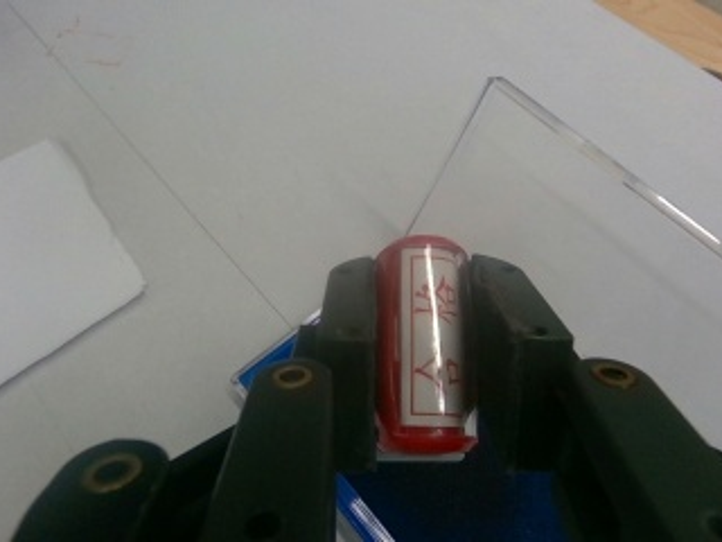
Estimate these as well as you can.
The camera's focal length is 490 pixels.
Q: Could you check which is nearer to the camera, the surface at (x=192, y=303) or the red stamp near (x=425, y=339)?
A) the surface at (x=192, y=303)
B) the red stamp near (x=425, y=339)
A: B
Q: the depth at the surface at (x=565, y=188)?
A) 10 inches
B) 5 inches
A: A
Q: Of the surface at (x=400, y=28) and the surface at (x=183, y=247), is the latter farther from the camera?
A) Yes
B) No
A: B
Q: how far apart the red stamp near (x=425, y=339) and the surface at (x=565, y=188)
A) 12 inches
B) 19 inches
C) 8 inches
D) 29 inches
A: C
Q: Is it more than 20 inches from the camera to the surface at (x=82, y=152)?
A) Yes
B) No
A: B
Q: Measure how far the surface at (x=183, y=247) and the surface at (x=192, y=303) are from each other.
A) 1 inch
B) 2 inches
A: A
Q: What's the depth of the surface at (x=416, y=421) in this frame?
A) 3 inches
B) 16 inches
C) 7 inches
A: A
